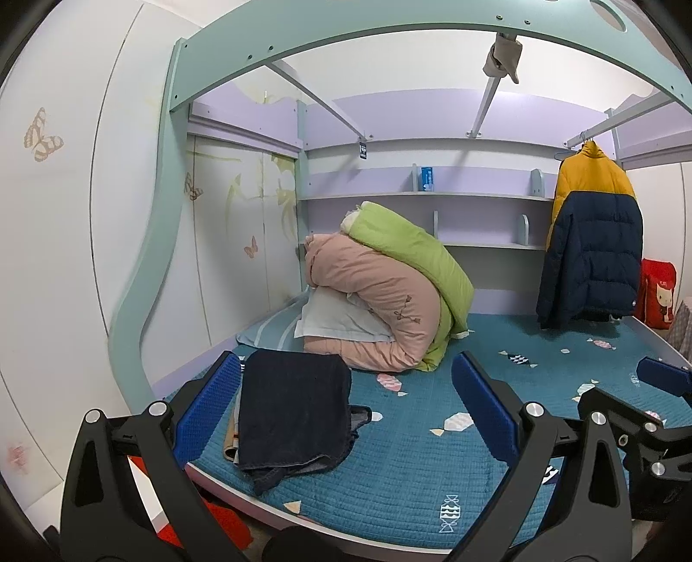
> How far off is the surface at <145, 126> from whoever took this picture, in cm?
53.2 centimeters
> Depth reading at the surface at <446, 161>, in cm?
120.1 centimeters
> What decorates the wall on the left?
It has butterfly designs printed on its pale surface.
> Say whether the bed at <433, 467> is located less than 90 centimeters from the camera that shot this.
Yes
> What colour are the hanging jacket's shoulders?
mustard yellow
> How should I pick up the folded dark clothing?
Support it from underneath, keeping it folded
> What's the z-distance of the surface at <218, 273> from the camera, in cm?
93.3 centimeters
